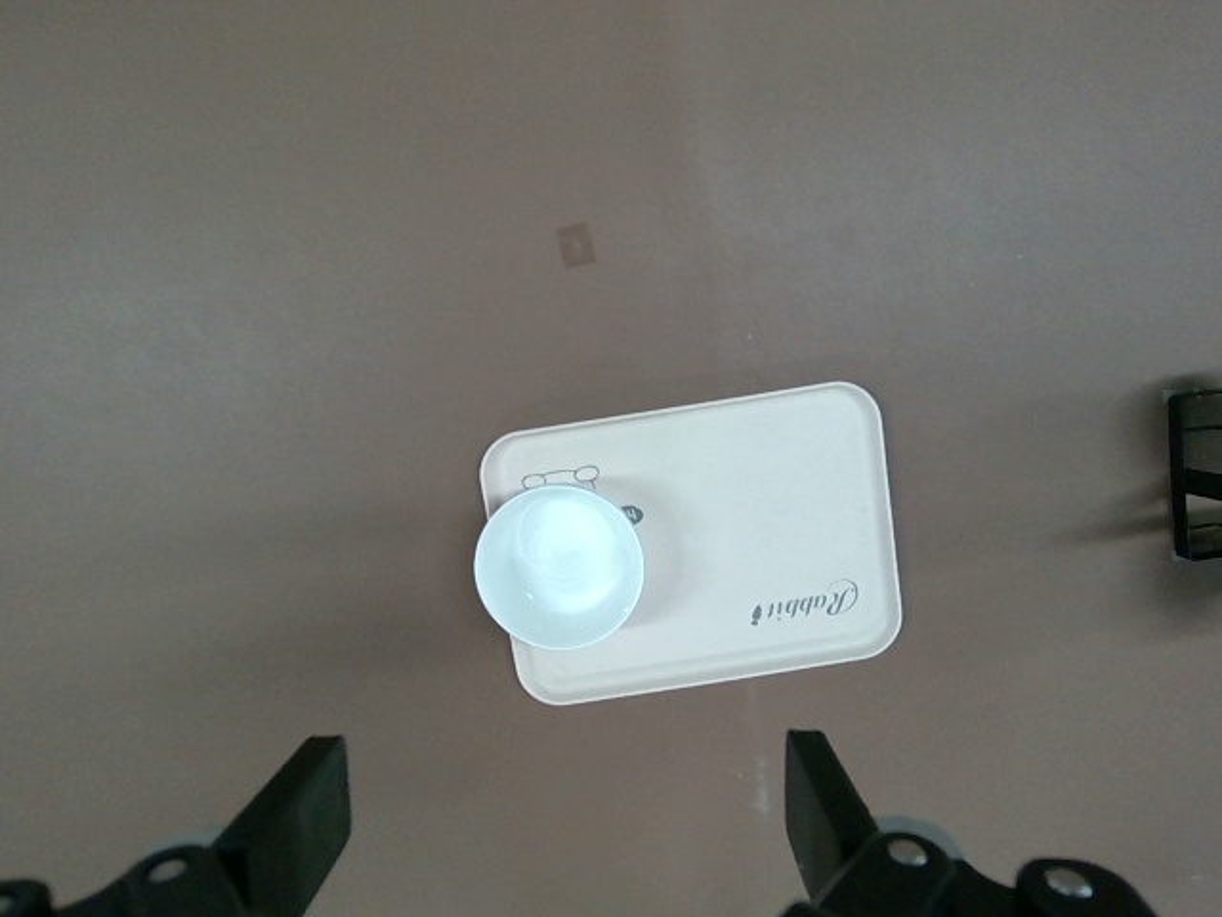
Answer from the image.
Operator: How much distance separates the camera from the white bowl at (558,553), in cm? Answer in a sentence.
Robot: The camera is separated from the white bowl at (558,553) by 56.0 centimeters.
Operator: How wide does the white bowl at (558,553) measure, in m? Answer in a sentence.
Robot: In reality, the white bowl at (558,553) is 0.120 meters wide.
